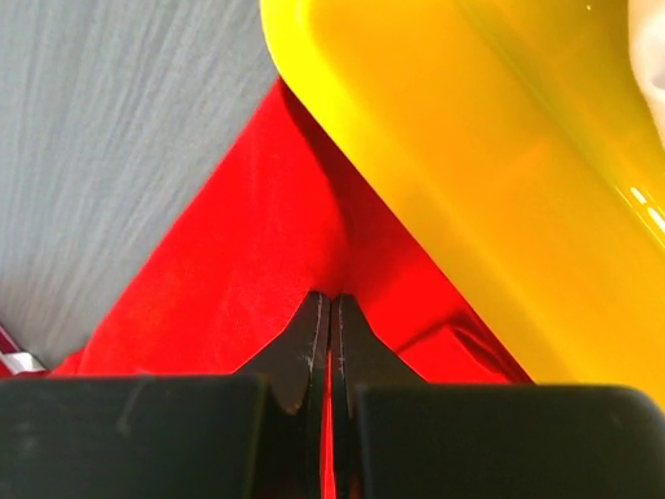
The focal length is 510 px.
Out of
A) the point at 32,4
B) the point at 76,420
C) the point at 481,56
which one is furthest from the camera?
the point at 32,4

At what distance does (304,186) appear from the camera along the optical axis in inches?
7.35

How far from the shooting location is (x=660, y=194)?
12.6cm

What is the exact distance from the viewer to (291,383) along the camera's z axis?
0.255ft

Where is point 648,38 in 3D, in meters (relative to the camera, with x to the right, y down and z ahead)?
(0.060, -0.040, 0.092)

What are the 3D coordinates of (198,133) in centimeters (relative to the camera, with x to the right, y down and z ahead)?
(-6.0, -5.2, 22.7)

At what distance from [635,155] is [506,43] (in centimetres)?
4.3

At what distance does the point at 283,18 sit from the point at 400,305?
0.410ft

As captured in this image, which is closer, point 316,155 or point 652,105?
point 652,105

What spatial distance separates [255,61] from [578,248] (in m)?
0.133

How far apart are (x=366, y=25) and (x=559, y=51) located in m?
0.056

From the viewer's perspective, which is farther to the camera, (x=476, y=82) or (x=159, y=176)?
(x=159, y=176)

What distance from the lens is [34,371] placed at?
2.004 ft

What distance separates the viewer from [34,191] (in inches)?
14.61

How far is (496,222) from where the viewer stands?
0.328 feet

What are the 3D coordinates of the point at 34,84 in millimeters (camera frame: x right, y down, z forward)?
(-174, -96, 294)

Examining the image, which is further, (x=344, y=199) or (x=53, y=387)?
(x=344, y=199)

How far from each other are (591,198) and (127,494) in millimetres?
121

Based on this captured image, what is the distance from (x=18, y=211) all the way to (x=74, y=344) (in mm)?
152

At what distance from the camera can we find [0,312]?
0.604 meters

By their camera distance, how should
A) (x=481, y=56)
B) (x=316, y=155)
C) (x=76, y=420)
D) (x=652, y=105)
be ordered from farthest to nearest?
(x=316, y=155) → (x=481, y=56) → (x=652, y=105) → (x=76, y=420)

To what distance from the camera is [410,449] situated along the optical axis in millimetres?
32

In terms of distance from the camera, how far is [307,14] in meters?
0.093
